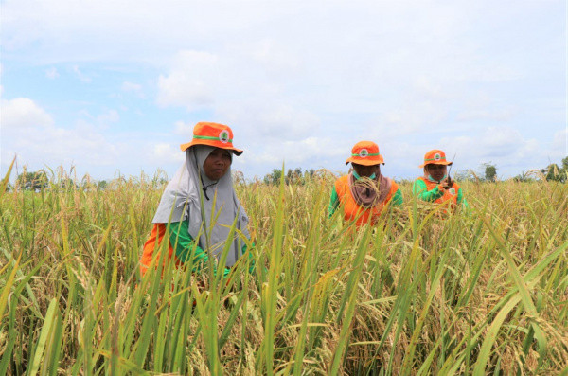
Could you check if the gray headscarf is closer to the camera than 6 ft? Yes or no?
no
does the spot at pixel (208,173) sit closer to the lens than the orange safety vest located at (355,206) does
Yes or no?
yes
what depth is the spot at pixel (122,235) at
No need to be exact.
Around 10 ft.
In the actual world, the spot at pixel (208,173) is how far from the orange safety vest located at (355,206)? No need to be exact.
Looks like 3 ft.
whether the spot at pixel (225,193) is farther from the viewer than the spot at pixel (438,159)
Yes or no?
no
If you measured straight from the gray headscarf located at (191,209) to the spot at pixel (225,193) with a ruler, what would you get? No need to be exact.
About 1 ft.
